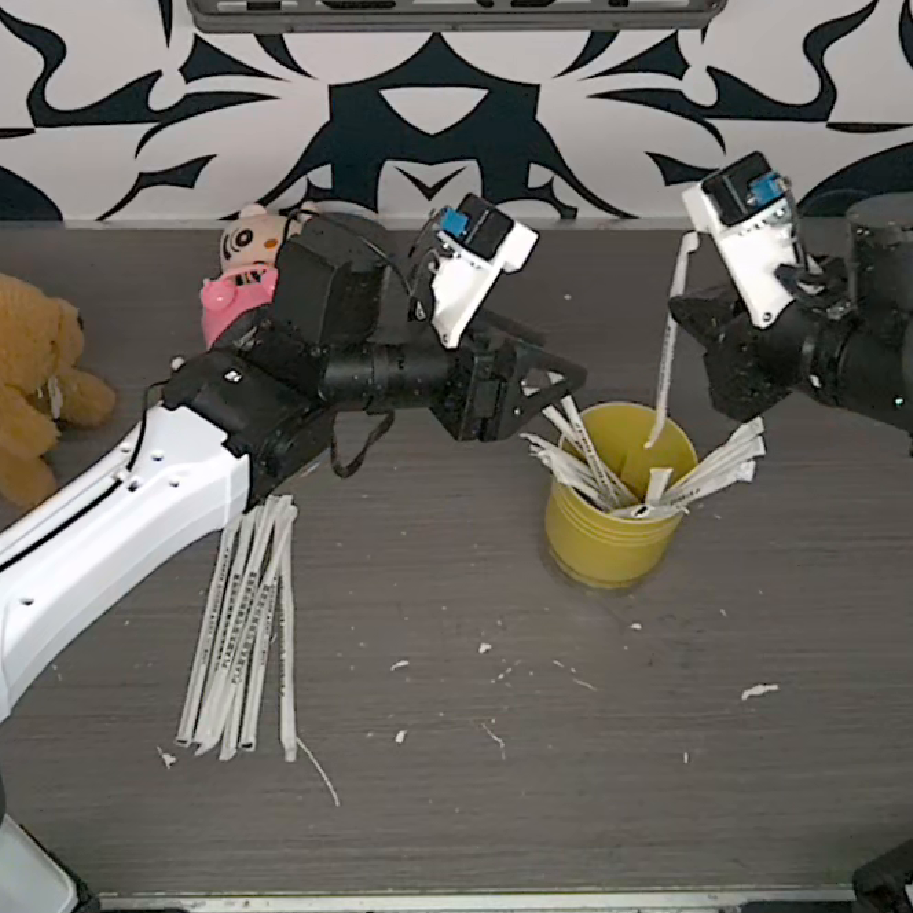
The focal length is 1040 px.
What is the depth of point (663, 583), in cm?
94.2
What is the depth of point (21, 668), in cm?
46.5
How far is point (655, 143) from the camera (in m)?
1.188
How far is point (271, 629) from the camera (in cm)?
91.3
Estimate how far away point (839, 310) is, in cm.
57.8
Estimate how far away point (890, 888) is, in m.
0.669
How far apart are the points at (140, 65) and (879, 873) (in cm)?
96.4
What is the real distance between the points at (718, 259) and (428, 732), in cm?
48.9
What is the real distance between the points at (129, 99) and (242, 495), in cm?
69.3
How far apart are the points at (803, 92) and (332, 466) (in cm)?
76.6
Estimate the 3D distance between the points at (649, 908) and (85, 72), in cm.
93.8
